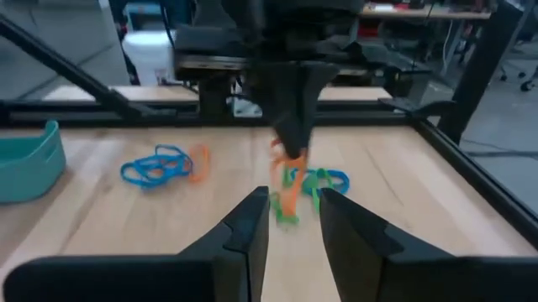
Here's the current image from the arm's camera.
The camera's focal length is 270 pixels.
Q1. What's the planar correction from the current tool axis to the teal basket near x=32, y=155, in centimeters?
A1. left by 27.2, down by 5.2

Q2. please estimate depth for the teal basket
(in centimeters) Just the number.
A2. 29.7

